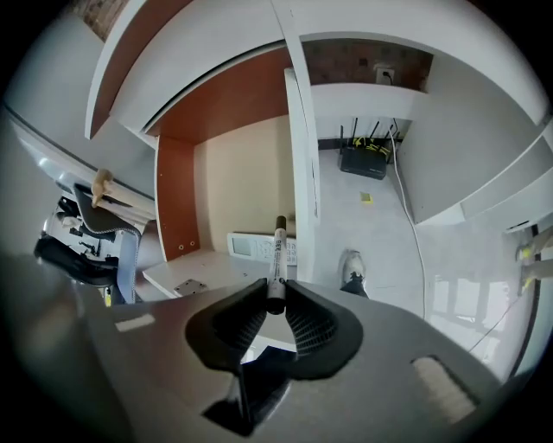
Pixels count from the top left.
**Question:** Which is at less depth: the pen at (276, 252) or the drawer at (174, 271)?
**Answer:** the pen

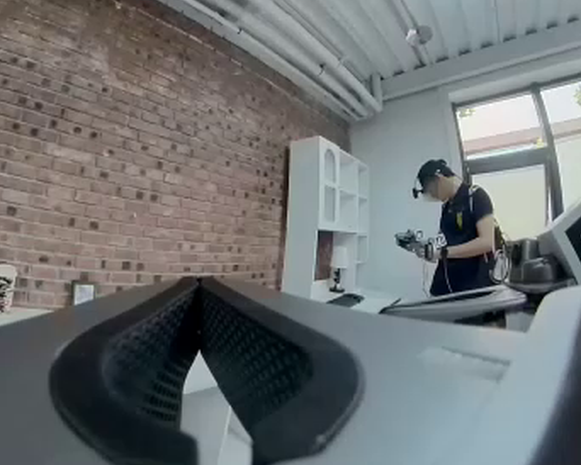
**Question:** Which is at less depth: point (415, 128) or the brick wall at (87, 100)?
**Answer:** the brick wall at (87, 100)

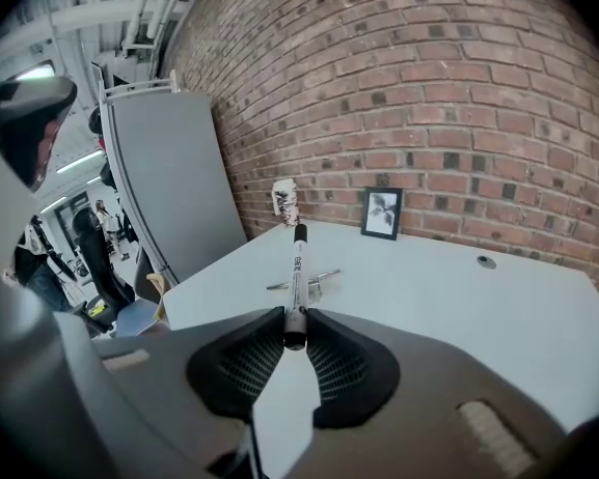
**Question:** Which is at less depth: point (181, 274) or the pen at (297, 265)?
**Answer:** the pen at (297, 265)

